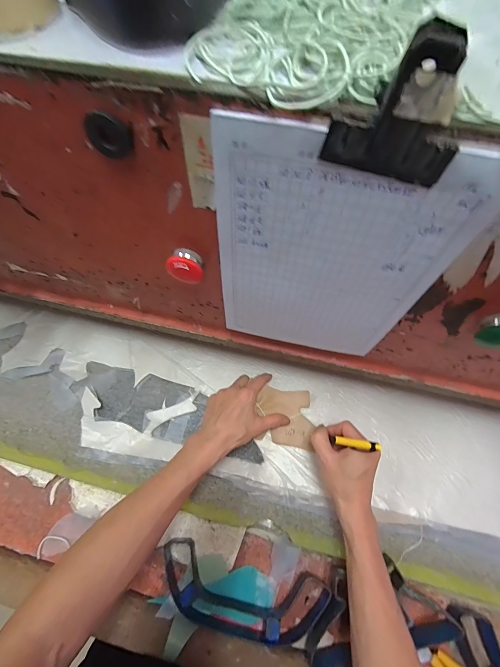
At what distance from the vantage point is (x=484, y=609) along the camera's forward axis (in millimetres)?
425

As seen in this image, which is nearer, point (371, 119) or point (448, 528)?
point (371, 119)

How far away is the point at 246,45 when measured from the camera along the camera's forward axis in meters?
0.196

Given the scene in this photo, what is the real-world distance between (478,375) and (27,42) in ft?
1.845

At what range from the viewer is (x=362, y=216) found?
0.219m

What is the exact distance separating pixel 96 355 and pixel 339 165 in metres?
0.510

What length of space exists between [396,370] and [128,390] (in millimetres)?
440

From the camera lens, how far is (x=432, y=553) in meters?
0.427

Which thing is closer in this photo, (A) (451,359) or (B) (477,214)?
(B) (477,214)

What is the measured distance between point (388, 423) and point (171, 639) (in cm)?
42.7

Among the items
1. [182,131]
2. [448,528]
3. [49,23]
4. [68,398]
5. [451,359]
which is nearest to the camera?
[182,131]

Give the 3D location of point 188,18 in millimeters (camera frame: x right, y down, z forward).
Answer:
(-40, -205, 194)

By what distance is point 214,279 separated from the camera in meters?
0.351

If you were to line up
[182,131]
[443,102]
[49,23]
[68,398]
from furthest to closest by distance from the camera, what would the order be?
[68,398], [49,23], [182,131], [443,102]

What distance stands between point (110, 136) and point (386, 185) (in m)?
0.194

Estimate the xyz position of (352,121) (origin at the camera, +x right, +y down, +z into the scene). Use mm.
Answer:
(58, -120, 168)

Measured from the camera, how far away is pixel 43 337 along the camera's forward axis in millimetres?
560

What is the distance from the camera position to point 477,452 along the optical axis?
47.6 centimetres

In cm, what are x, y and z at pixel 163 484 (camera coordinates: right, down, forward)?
(-10.9, 19.1, 37.8)

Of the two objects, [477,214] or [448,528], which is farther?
[448,528]

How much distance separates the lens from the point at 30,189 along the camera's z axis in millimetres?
285

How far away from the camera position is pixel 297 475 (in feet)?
1.527

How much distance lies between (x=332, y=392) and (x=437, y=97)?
436mm
